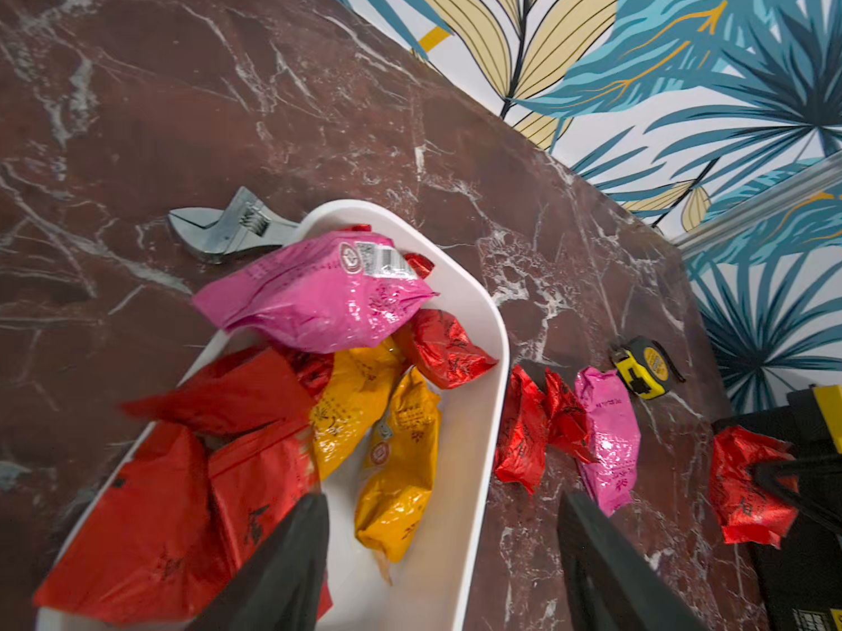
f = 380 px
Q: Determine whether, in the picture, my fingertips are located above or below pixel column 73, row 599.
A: Above
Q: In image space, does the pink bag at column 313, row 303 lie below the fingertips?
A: No
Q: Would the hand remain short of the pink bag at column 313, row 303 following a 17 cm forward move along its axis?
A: No
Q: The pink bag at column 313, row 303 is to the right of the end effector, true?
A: No
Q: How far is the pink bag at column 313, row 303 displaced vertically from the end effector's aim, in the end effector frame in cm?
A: 1.5 cm up
